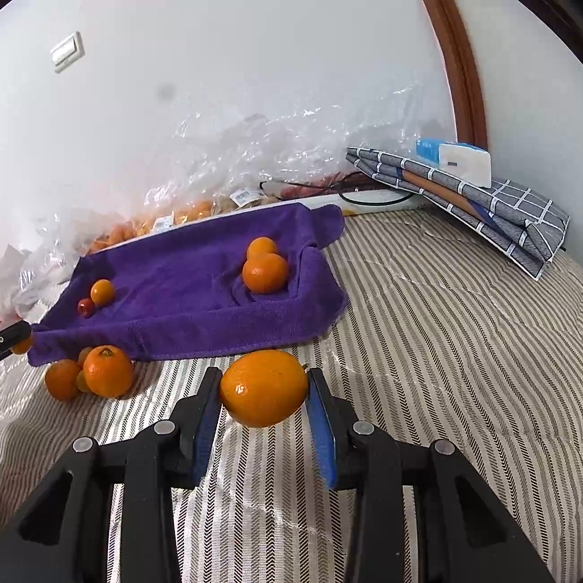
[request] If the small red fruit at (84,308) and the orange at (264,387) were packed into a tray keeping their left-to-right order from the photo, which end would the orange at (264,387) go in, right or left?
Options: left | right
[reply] right
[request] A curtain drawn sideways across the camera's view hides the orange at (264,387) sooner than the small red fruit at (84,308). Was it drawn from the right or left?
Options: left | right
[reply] right
